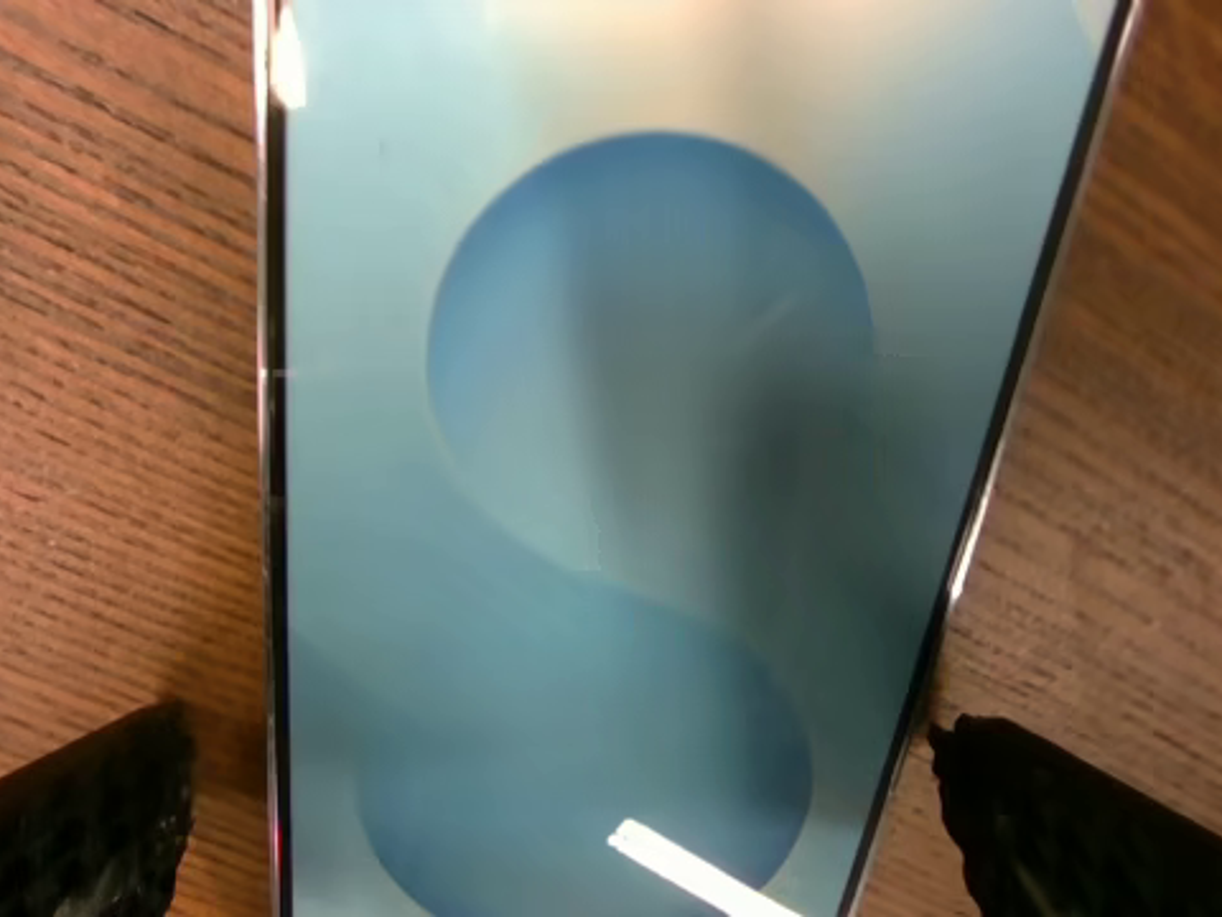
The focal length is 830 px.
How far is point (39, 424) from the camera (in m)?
0.08
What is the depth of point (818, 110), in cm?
7.4
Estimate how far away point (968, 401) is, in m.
0.08
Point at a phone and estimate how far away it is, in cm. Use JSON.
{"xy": [665, 225], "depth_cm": 7.7}
